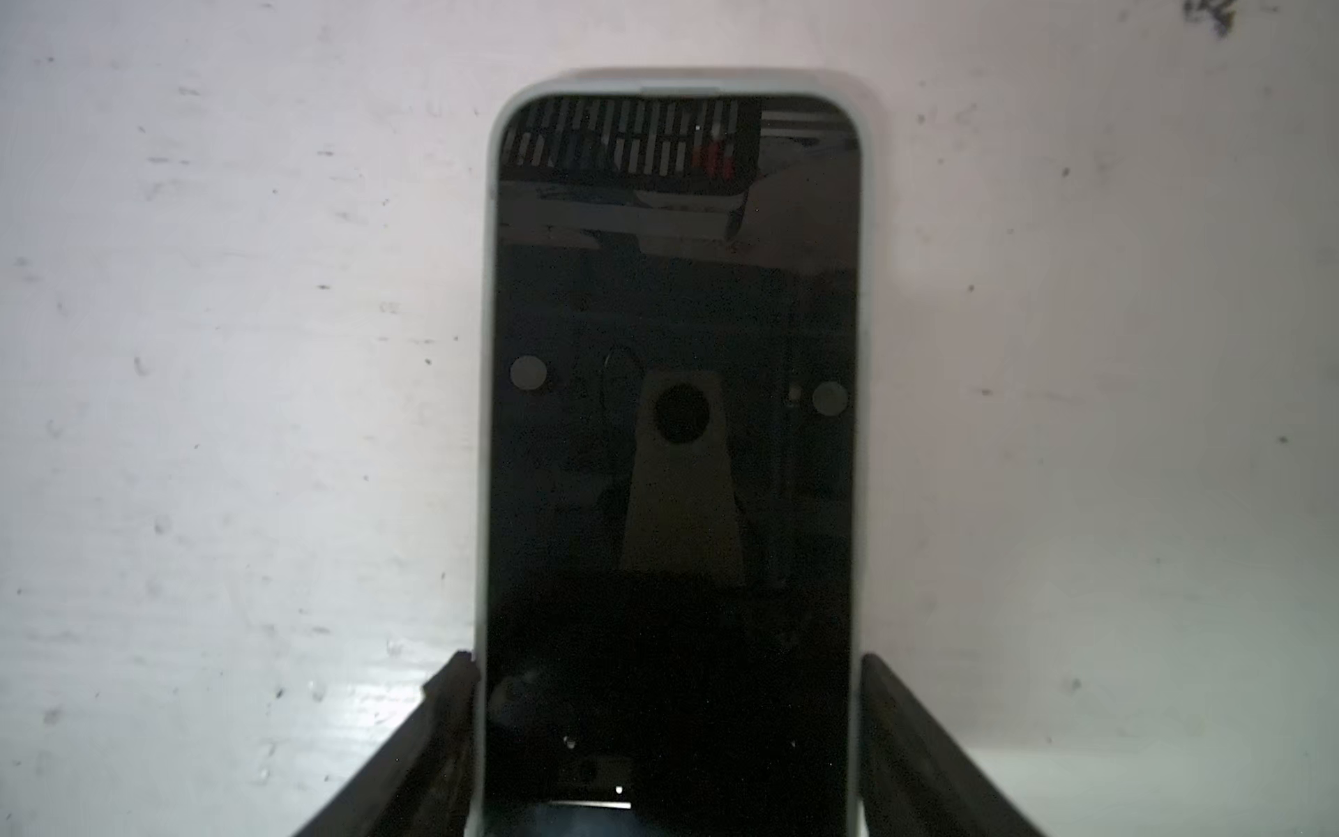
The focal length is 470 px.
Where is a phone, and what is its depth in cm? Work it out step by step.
Location: (667, 640)
Edges: (486, 455), (856, 459)
Size in the image = √((856 - 486)² + (459 - 455)²) = 370 px
Physical size ≈ 7.3 cm
Distance = focal length · physical size / size in the image = 470 · 7.3 / 370 = 9.3 cm
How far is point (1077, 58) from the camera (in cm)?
10.0
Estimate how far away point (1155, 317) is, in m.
0.101
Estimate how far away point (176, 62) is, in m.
0.102
